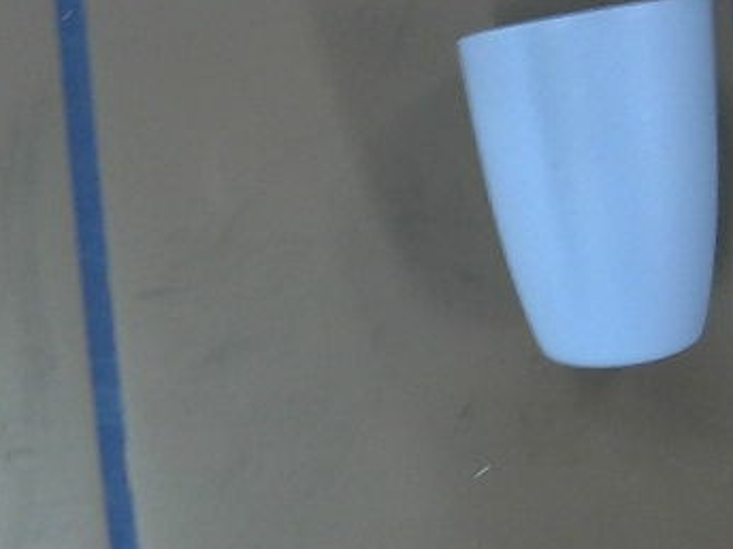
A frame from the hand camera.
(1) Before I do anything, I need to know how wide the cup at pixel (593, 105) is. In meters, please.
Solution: 0.068
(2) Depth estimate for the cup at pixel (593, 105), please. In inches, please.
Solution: 11.1
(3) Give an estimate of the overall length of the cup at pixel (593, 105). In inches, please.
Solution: 4.2
